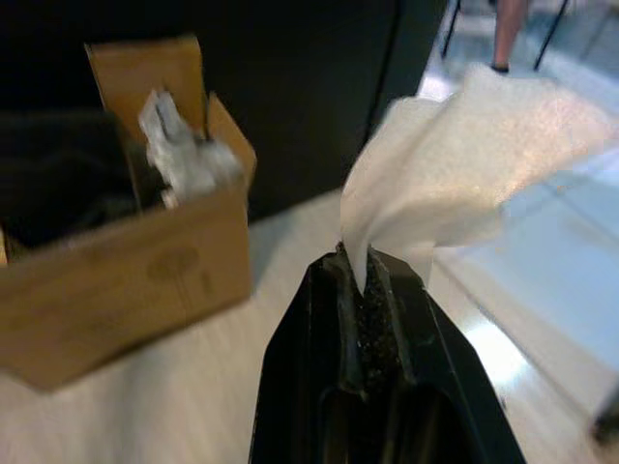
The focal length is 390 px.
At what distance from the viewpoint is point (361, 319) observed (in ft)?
0.222

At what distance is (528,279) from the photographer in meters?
0.908

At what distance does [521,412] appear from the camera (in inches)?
28.95

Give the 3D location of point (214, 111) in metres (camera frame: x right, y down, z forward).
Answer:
(-0.155, -0.190, 0.636)

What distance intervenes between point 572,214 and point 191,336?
3.269 feet

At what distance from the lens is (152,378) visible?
0.752 metres

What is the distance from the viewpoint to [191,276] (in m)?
0.706

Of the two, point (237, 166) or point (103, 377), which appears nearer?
point (237, 166)

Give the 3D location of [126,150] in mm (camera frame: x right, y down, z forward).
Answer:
(-266, -114, 567)

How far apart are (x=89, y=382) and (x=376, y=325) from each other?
84.7 cm

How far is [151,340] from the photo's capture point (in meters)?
0.790

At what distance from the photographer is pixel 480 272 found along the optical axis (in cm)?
91.4

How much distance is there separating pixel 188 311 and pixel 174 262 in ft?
0.593

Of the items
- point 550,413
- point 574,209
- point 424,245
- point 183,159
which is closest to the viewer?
point 424,245

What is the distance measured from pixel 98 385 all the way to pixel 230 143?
0.525m

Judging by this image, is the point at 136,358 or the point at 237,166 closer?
the point at 237,166

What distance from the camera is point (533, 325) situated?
0.842 m
